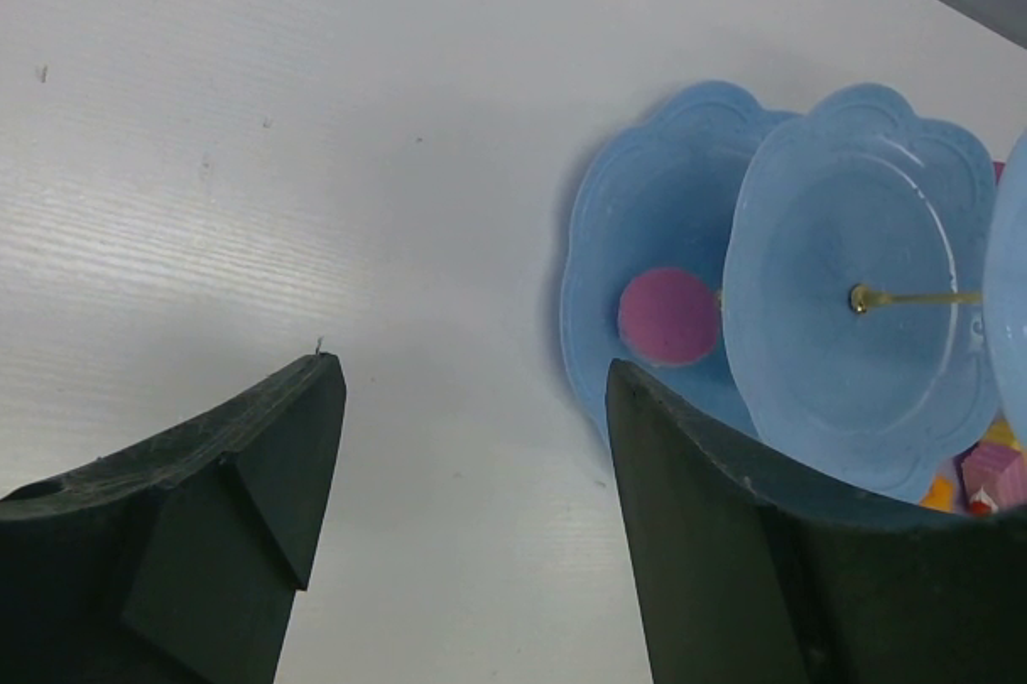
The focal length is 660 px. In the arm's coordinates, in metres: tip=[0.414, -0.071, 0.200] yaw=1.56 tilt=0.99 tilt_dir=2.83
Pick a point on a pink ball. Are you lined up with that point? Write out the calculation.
Pink ball: pixel (668, 311)
Where the gripper would land, going straight down: (328, 341)
Offset right in the picture ≈ 0.176 m
Offset up in the picture ≈ 0.018 m
Picture right, in the arm's axes = (cos(yaw), sin(yaw)) = (cos(1.56), sin(1.56)) = (0.011, 1.000)
Picture up, in the arm's axes = (-sin(yaw), cos(yaw)) = (-1.000, 0.011)
Move = offset right · picture right + offset up · picture up = 0.176 · (0.011, 1.000) + 0.018 · (-1.000, 0.011) = (-0.016, 0.176) m
New position = tip + move = (0.414, -0.071) + (-0.016, 0.176) = (0.398, 0.105) m
Distance to move = √((-0.016)² + 0.176²) = 0.177 m
Lined up (within 0.02 m)? 0.177 ≥ 0.02, so no
